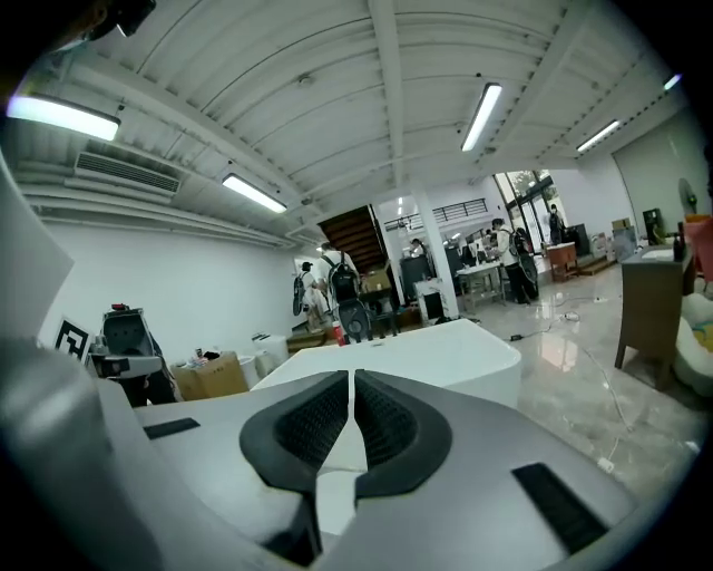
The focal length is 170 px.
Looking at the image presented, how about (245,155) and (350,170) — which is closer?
(245,155)

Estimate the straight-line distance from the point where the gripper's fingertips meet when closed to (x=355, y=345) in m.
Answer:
1.290

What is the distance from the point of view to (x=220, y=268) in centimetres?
240.8

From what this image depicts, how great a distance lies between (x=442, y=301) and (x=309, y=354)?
7.029ft

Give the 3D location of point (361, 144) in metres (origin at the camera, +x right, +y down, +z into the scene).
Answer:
(0.095, -1.913, 1.871)

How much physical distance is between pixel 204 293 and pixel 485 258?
4987mm

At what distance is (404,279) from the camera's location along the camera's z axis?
128.36 inches

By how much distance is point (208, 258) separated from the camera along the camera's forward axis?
2.227m

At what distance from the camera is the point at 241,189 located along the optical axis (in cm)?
159.9

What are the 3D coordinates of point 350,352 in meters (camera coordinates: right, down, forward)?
(-0.030, 0.493, 1.202)

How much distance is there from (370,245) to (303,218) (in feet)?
6.114

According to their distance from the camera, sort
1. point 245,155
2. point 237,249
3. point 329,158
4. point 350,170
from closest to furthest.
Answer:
point 245,155
point 329,158
point 350,170
point 237,249

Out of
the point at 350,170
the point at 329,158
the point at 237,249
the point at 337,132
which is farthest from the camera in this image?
the point at 237,249

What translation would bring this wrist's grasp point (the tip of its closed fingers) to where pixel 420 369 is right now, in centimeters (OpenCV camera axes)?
(32.5, 34.7, 62.7)

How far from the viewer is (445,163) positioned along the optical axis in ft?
8.344

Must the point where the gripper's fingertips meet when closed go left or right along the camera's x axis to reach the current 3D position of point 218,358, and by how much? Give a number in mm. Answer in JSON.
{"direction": "left", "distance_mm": 1471}

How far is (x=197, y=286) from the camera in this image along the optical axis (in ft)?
6.450

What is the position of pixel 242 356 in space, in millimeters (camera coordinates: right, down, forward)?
(-1706, 1062, 2182)

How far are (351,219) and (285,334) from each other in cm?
308.8

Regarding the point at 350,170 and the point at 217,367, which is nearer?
the point at 217,367

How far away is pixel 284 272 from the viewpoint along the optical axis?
164.12 inches

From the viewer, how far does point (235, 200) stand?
2.149 metres

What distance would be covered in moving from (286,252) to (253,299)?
187.3 cm

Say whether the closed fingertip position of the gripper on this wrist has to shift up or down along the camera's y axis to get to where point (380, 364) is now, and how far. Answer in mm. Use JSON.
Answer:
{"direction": "down", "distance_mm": 398}

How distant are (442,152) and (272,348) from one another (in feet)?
14.406

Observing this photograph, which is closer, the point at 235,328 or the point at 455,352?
the point at 455,352

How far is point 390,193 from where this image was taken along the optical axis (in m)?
3.016
